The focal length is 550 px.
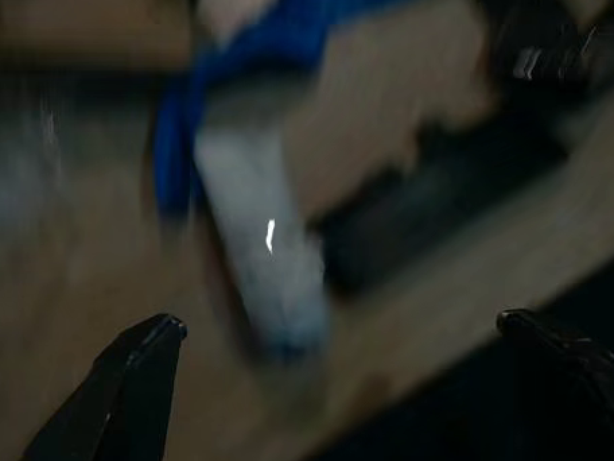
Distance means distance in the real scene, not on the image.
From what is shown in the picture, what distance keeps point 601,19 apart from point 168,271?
168 mm

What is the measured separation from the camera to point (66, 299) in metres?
0.16

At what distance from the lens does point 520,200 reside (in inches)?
7.06

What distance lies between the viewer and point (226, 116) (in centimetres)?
18.3

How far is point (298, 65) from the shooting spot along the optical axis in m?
0.19

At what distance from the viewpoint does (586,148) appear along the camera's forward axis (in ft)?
0.62

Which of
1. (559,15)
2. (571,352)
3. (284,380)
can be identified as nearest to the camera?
(571,352)

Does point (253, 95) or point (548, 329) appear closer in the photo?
point (548, 329)

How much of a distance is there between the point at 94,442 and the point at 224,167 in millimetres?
104

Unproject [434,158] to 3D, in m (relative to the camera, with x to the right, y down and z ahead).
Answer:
(0.042, -0.024, 0.183)

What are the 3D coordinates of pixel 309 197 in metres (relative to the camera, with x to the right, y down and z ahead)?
(0.001, -0.011, 0.178)

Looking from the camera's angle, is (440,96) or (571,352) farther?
(440,96)

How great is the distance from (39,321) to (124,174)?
52 millimetres

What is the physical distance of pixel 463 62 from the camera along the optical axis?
20.1 centimetres

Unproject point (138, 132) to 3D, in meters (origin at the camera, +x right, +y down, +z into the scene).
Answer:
(-0.055, -0.032, 0.180)

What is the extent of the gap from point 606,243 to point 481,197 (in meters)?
0.04

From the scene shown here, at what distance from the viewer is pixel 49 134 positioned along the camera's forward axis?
0.17 meters

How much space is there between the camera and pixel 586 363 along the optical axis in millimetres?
78

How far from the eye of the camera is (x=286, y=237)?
0.510 ft

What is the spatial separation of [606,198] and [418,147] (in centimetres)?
6.4

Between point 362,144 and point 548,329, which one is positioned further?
point 362,144

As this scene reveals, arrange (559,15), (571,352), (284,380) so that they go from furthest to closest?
(559,15), (284,380), (571,352)

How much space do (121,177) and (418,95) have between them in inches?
4.10
